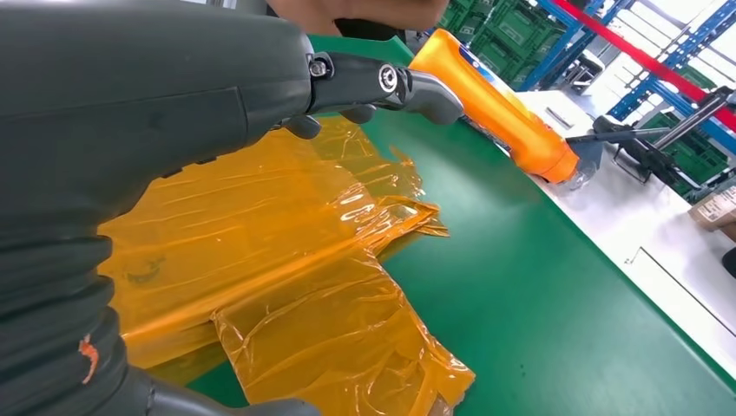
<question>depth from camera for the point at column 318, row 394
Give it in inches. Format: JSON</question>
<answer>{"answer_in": 8.4}</answer>
